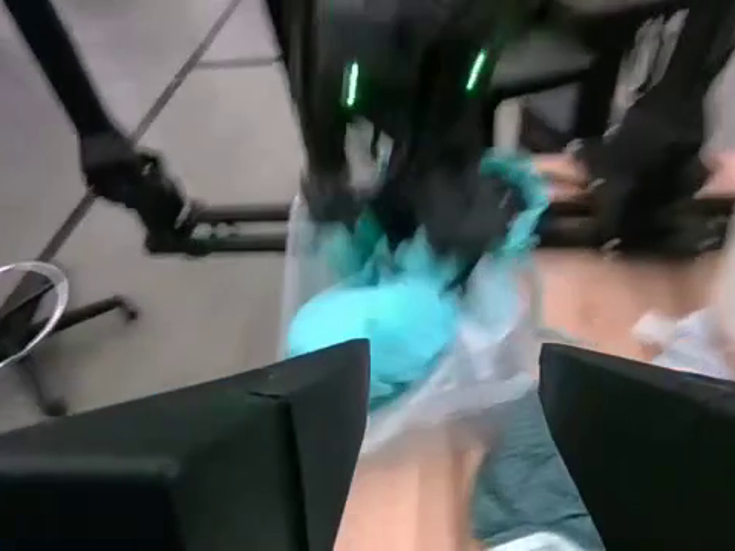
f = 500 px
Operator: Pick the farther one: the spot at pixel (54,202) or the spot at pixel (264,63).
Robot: the spot at pixel (264,63)
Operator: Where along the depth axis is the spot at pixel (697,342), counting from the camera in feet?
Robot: 1.5 feet
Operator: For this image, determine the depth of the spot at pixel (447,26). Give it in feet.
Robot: 0.9 feet
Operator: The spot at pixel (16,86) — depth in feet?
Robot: 10.7 feet
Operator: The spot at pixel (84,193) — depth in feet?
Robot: 7.8 feet
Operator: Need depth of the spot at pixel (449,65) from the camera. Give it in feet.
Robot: 1.0 feet
